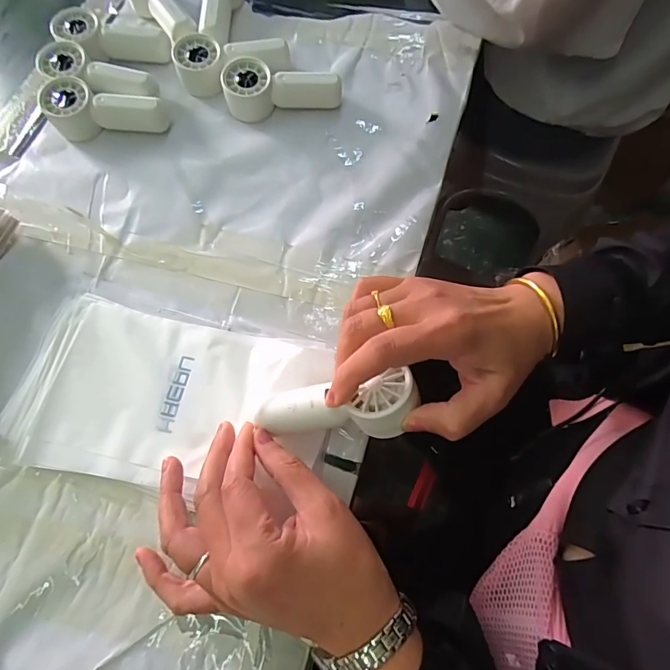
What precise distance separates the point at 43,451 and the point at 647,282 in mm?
439

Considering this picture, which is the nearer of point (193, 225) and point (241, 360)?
point (241, 360)

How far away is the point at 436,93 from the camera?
0.436 m

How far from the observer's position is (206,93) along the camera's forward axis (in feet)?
1.431

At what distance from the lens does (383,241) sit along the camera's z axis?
0.373m

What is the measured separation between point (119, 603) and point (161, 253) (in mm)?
262

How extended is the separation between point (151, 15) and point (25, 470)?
47.9 centimetres

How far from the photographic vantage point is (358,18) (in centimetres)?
47.9

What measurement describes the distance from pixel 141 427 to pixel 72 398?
6.0cm

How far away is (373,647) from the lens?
0.234 metres

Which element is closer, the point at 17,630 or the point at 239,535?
the point at 239,535

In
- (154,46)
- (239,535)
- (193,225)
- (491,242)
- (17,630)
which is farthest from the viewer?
(491,242)

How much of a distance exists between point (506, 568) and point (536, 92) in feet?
1.854

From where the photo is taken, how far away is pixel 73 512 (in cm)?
30.0

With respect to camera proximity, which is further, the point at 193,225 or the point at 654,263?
the point at 193,225

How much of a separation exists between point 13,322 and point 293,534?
29.3 centimetres

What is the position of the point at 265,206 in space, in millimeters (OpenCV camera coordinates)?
(-63, -115, 392)

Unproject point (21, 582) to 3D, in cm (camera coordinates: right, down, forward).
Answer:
(-20.4, 16.1, 28.4)

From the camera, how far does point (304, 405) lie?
284mm

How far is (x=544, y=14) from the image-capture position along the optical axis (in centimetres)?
42.6

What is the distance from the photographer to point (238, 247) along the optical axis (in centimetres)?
37.7

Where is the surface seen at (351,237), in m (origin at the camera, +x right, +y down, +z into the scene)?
(0.015, -0.084, 0.377)

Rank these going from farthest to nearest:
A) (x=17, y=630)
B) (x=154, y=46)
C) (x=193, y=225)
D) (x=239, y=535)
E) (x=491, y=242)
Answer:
(x=491, y=242), (x=154, y=46), (x=193, y=225), (x=17, y=630), (x=239, y=535)
